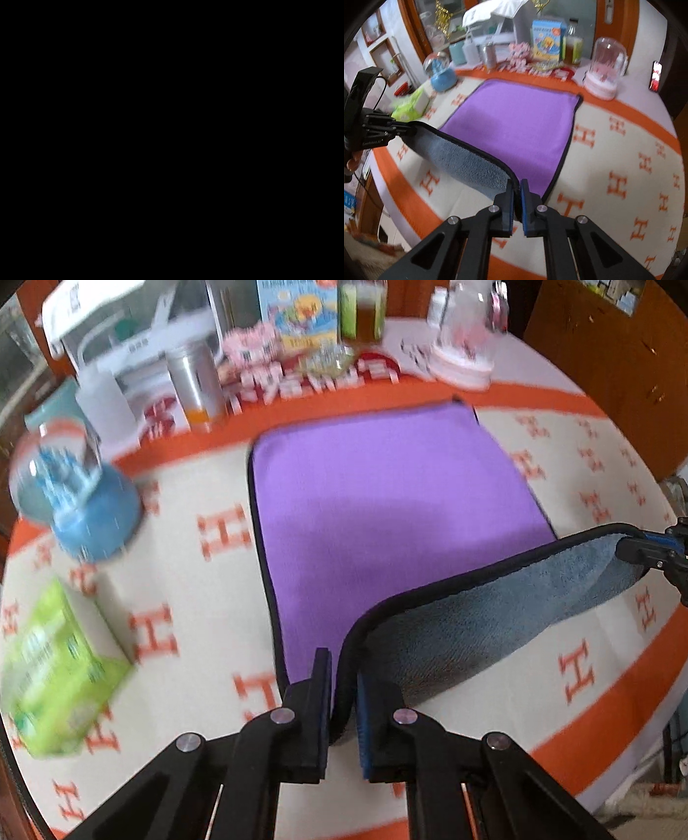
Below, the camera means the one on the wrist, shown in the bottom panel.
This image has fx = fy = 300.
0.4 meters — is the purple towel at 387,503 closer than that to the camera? Yes.
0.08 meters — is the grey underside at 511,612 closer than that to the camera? No.
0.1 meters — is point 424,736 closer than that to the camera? Yes.
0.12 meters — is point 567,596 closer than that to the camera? No.
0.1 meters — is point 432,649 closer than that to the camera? No.
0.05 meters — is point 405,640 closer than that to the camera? No.
